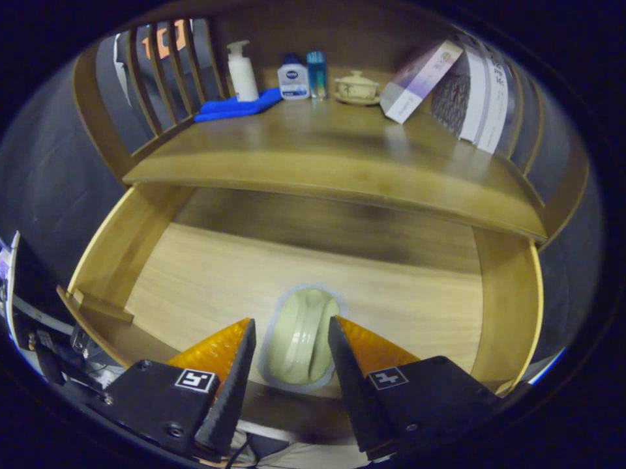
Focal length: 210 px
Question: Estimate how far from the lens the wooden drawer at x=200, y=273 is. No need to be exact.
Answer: Somewhere near 24 centimeters.

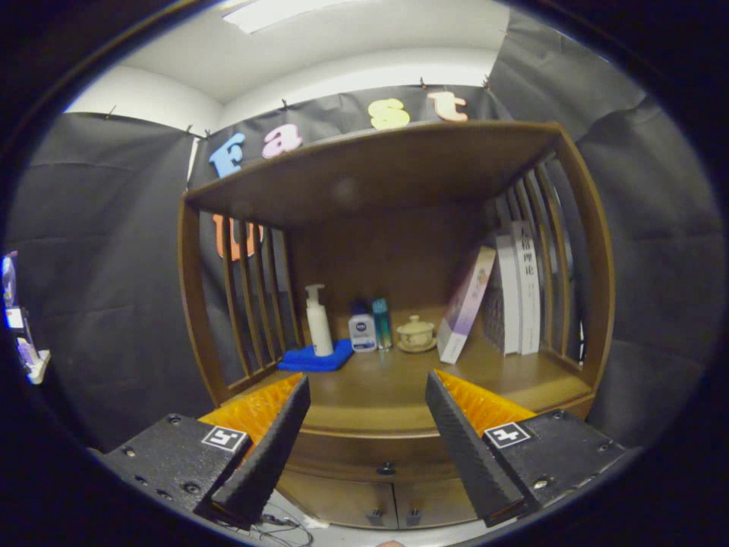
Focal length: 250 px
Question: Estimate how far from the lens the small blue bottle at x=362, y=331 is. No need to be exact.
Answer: Somewhere near 53 centimeters.

